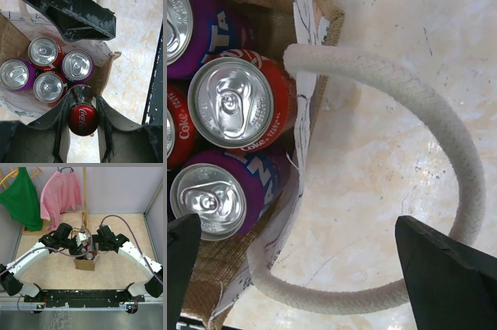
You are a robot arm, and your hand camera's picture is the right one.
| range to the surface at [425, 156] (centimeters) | 31.0 |
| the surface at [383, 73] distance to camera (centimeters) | 11.2 |
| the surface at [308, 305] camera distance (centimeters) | 14.6 |
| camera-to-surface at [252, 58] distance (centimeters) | 19.4 |
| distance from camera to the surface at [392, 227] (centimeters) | 32.7 |
